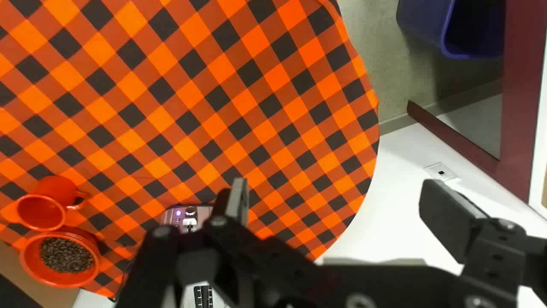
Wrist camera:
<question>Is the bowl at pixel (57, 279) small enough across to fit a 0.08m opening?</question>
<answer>no</answer>
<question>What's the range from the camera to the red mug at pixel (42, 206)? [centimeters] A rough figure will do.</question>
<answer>67cm</answer>
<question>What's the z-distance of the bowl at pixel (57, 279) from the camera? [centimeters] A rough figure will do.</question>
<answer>73cm</answer>
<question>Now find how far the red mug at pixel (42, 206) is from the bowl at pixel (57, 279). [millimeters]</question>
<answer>195mm</answer>
